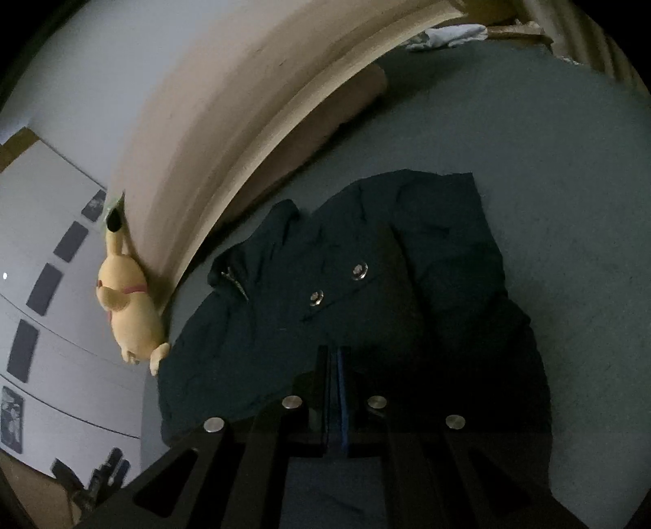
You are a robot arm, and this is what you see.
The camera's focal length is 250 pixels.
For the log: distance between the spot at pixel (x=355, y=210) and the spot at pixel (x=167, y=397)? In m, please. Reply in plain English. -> It comes to 0.424 metres.
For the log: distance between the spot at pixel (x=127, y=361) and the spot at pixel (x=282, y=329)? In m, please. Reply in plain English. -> It comes to 0.518 metres.
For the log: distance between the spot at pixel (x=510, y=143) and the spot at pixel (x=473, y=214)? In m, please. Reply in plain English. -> It comes to 0.133 metres.
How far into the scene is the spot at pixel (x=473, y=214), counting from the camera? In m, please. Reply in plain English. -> The spot at pixel (x=473, y=214) sits about 0.178 metres away.
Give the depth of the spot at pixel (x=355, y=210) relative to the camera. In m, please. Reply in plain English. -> It's 0.253 metres away.
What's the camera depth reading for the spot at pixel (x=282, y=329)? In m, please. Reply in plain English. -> Maybe 0.255 metres.
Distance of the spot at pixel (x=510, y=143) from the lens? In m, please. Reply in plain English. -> It's roughly 0.190 metres from the lens.
